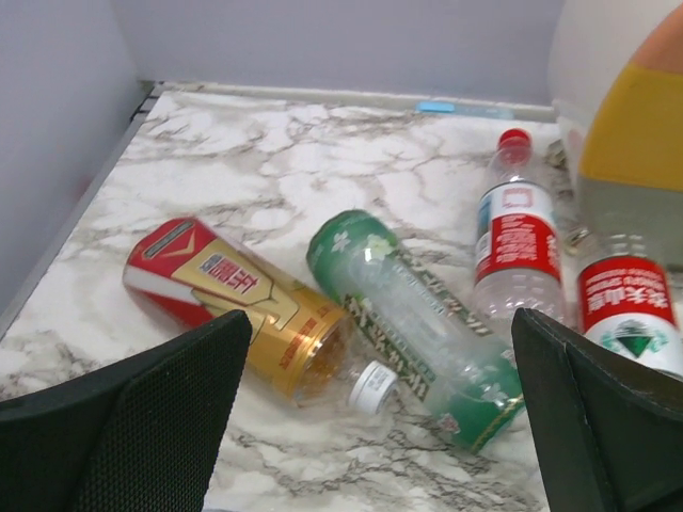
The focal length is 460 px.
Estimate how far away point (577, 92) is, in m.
0.339
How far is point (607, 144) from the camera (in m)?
0.301
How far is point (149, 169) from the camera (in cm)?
43.0
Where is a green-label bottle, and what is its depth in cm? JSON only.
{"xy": [415, 320], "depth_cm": 28.0}
